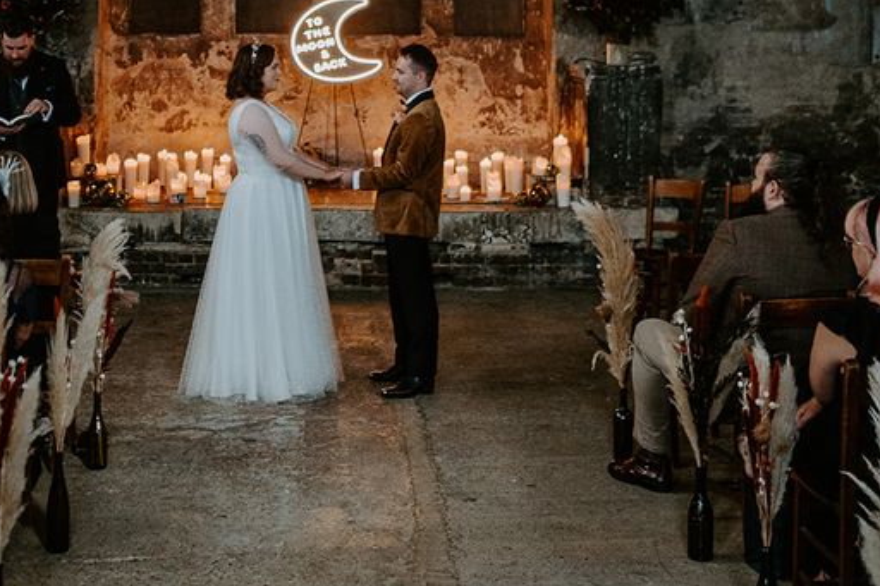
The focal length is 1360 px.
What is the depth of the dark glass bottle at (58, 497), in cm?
430.5
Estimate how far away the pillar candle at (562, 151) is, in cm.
1041.4
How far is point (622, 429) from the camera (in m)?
5.301
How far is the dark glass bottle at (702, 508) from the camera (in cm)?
426.6
